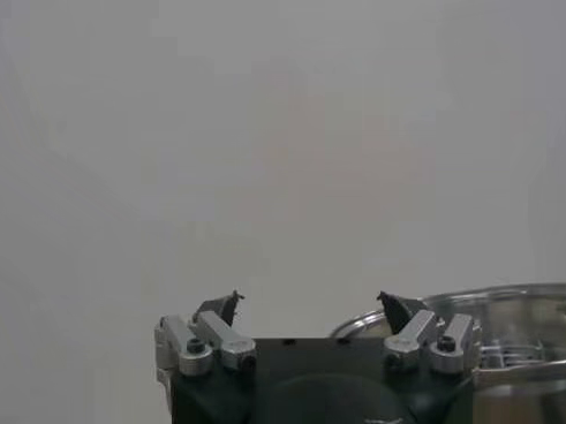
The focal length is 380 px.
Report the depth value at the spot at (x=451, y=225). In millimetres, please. Approximately 772 millimetres.
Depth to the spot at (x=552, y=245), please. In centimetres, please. Approximately 81.6 centimetres.
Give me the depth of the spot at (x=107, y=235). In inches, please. Approximately 24.7 inches.
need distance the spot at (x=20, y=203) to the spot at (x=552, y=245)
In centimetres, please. Approximately 103.3 centimetres.
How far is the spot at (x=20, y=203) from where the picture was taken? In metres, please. Approximately 0.603 metres.
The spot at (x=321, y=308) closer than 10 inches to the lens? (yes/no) No.
